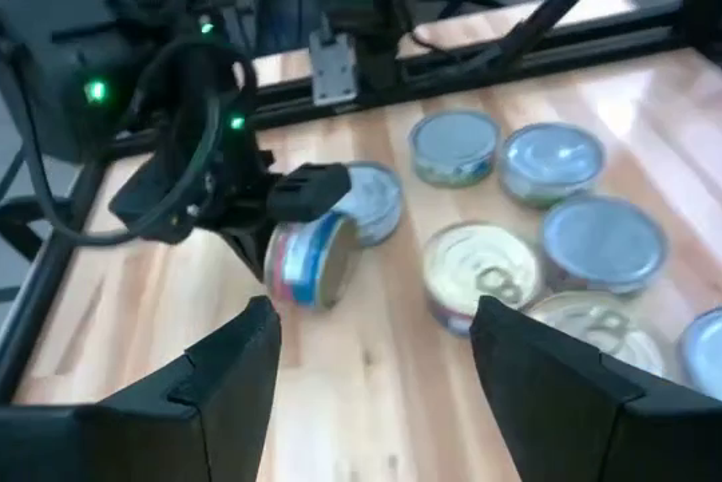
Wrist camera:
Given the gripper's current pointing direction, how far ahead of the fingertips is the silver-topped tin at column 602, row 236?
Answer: 21.5 centimeters.
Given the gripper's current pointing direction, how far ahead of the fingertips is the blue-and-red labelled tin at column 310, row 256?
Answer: 19.5 centimeters.
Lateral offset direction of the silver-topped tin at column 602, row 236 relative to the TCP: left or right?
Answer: Right.
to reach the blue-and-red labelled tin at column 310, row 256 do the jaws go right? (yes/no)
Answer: No.
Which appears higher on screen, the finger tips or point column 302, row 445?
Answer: The finger tips.
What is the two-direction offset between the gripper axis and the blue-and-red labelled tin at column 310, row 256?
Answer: Left 2.8 centimeters and down 5.9 centimeters.
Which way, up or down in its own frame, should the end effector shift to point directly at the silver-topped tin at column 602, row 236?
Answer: Down.
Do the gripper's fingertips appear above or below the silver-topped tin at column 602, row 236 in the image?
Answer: Below.
